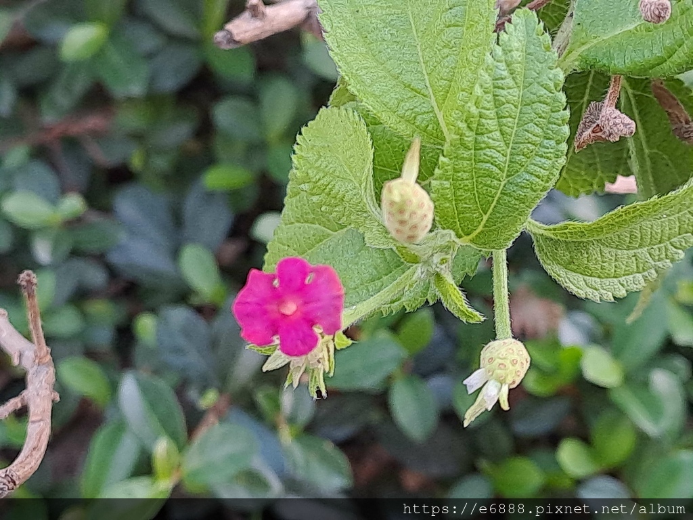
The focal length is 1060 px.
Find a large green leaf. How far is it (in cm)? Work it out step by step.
Position in the image: (505, 141)
Opposite edges: (474, 244), (534, 13)
Span in the image = √((534 - 474)² + (244 - 13)²) = 239 px
Actual span ≈ 2.7 cm
Depth = focal length × actual span / span in the image = 1060 × 2.7 / 239 = 12.0 cm
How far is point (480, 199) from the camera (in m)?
0.12
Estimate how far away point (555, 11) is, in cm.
15.1
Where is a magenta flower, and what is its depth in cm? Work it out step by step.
Position in the image: (289, 306)
Opposite edges: (235, 318), (344, 292)
Span in the image = √((344 - 235)² + (318 - 292)²) = 112 px
Actual span ≈ 1.2 cm
Depth = focal length × actual span / span in the image = 1060 × 1.2 / 112 = 11.4 cm
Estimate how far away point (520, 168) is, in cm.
11.9
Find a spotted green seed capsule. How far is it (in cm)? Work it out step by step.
Position in the image: (407, 202)
Opposite edges: (405, 242), (416, 138)
Span in the image = √((416 - 405)² + (242 - 138)²) = 105 px
Actual span ≈ 1.0 cm
Depth = focal length × actual span / span in the image = 1060 × 1.0 / 105 = 10.1 cm
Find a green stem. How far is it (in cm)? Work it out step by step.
Position in the image: (501, 295)
Opposite edges: (499, 250), (503, 339)
Span in the image = √((503 - 499)² + (339 - 250)²) = 89 px
Actual span ≈ 1.1 cm
Depth = focal length × actual span / span in the image = 1060 × 1.1 / 89 = 13.1 cm
